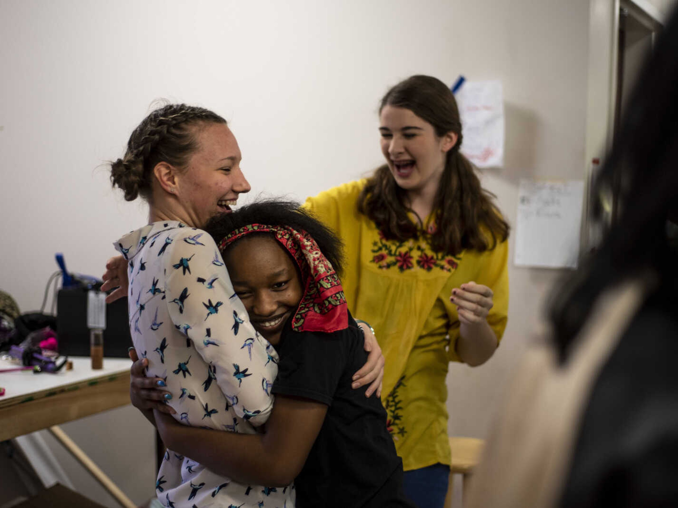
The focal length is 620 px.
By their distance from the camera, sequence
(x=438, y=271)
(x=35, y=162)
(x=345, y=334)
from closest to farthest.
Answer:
(x=345, y=334)
(x=438, y=271)
(x=35, y=162)

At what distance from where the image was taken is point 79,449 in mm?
2860

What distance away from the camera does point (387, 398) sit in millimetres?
1603

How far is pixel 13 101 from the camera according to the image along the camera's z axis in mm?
2869

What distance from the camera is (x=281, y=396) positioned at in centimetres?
91

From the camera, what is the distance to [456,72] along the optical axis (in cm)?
264

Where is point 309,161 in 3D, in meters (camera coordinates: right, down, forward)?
(-0.13, -0.42, 2.81)

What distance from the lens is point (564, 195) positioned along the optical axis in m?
2.54

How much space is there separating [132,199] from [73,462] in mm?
2245

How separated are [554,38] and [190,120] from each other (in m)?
1.91

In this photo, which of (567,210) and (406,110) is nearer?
(406,110)

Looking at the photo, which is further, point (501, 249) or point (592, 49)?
point (592, 49)

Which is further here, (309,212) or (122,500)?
(122,500)

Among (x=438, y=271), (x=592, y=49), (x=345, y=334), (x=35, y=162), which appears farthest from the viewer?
(x=35, y=162)

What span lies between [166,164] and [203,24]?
2.03m

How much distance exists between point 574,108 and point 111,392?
6.75 feet

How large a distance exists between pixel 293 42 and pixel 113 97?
91 cm

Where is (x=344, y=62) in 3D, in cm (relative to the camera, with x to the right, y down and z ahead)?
(2, -86, 278)

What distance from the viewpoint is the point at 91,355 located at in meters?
2.06

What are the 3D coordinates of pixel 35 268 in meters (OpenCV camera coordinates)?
(-1.44, 0.07, 2.92)

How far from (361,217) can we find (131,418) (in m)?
1.85

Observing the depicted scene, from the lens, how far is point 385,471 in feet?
3.26

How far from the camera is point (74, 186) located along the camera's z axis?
295 centimetres
